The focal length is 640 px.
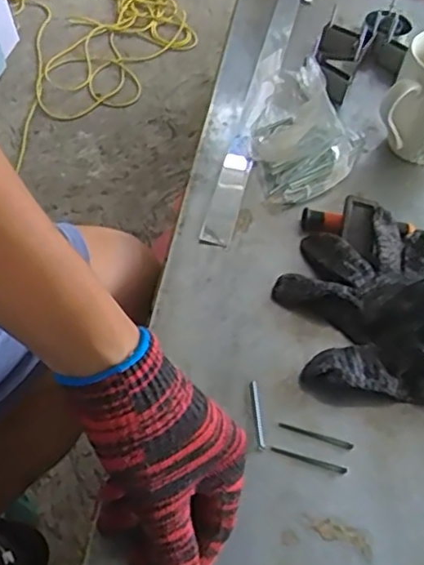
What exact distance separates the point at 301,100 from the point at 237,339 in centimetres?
26.5

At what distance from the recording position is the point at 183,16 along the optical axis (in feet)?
6.948

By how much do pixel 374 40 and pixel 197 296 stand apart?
0.415 metres

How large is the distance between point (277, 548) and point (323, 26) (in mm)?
571

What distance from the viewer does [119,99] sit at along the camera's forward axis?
1844mm

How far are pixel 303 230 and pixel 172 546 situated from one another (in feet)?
1.009

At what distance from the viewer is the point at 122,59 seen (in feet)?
6.416

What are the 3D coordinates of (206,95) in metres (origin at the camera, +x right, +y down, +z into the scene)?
(-0.019, -0.550, 1.857)

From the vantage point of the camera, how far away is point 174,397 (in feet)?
1.105

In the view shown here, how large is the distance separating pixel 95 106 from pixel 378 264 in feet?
4.761

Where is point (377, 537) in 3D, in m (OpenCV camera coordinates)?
(0.101, 0.157, 0.414)

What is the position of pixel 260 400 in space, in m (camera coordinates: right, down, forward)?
(0.033, 0.083, 0.460)

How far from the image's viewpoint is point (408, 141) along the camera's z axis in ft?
2.000

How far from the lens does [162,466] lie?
336 mm

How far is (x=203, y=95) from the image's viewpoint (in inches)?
73.31

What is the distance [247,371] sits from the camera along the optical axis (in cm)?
47.6

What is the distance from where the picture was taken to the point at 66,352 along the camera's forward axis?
325 millimetres

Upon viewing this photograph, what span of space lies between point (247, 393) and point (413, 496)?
0.410ft
